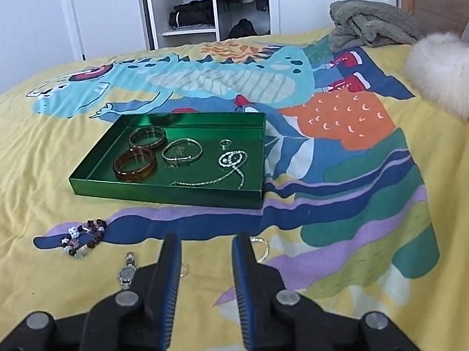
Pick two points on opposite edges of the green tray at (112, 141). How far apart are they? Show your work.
Actual span ~ 30.9 cm
Edge pixels: (86, 156), (264, 161)
Apparent span = sqrt((264 - 86)**2 + (161 - 156)**2) = 178 px
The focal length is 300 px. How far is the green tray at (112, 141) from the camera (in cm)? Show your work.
Distance from the camera = focal length * actual span / apparent span = 300 * 30.9 / 178 = 52.1 cm
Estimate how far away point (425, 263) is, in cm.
21.3
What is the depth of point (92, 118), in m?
0.692
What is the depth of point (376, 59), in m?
0.643
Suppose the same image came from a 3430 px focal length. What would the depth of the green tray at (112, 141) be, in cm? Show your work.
Distance from the camera = focal length * actual span / apparent span = 3430 * 30.9 / 178 = 595.4 cm
